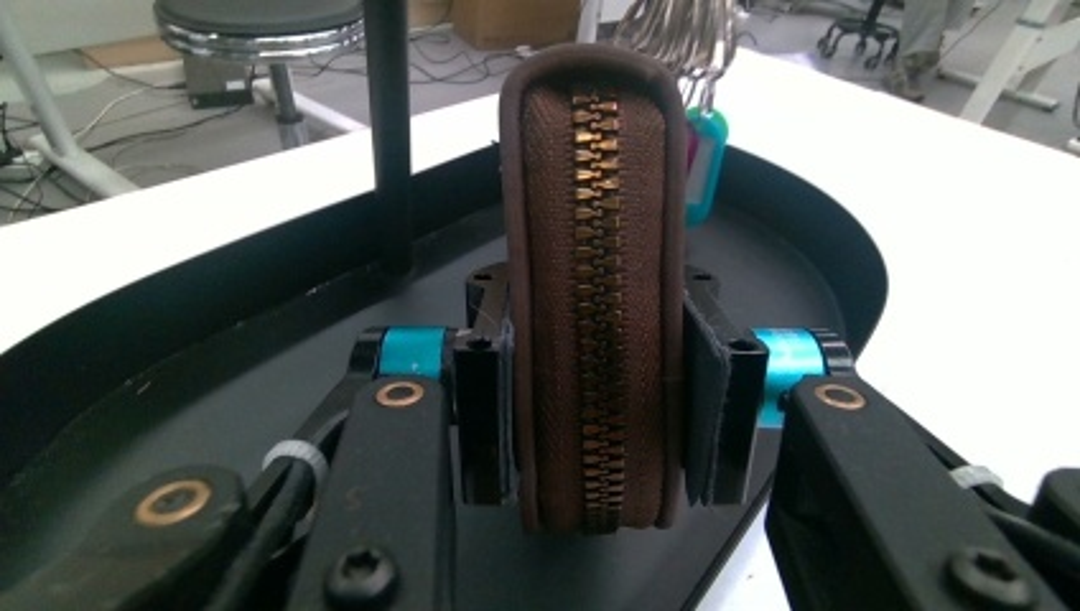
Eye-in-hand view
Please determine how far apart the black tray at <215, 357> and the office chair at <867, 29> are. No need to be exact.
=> 340 cm
